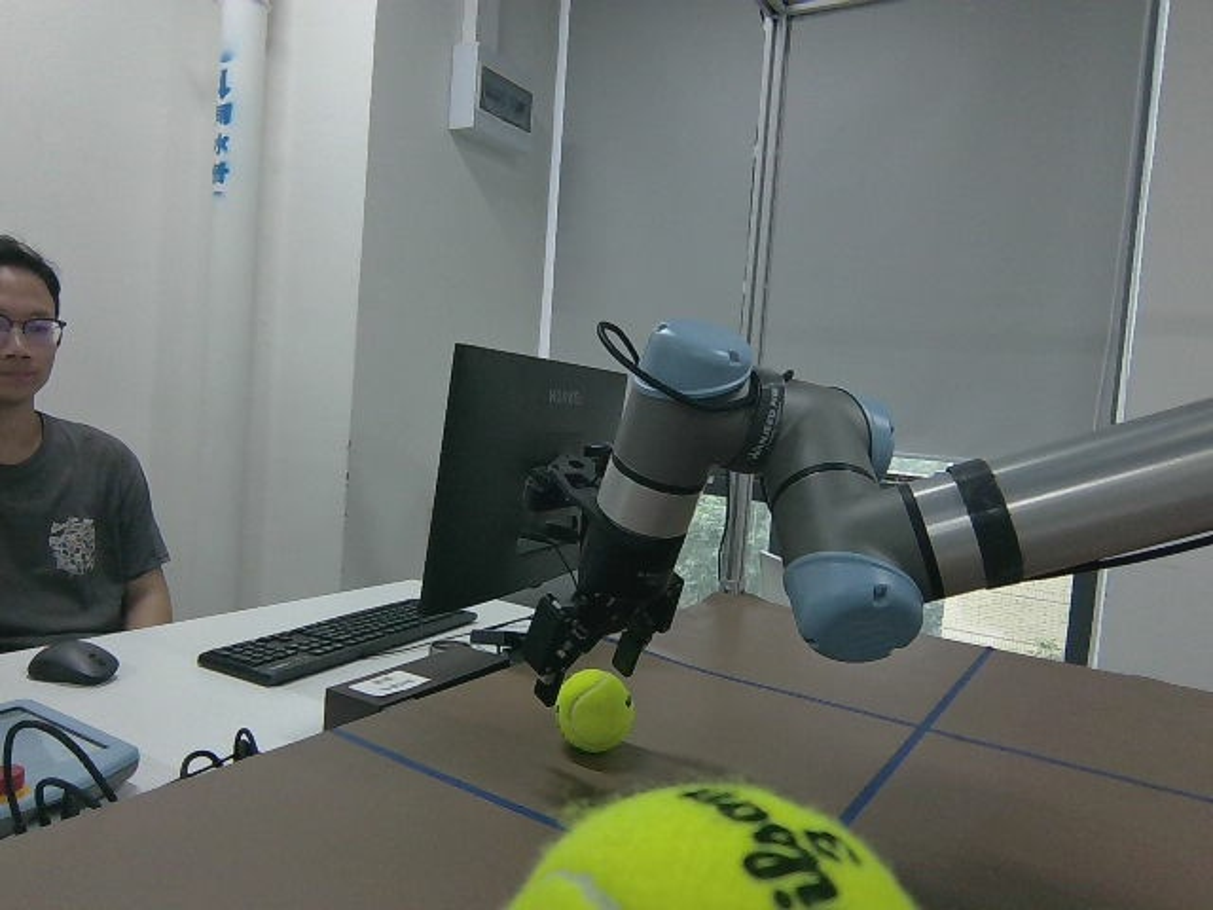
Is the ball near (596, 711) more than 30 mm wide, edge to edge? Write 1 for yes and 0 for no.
1
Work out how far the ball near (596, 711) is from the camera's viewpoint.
~726 mm
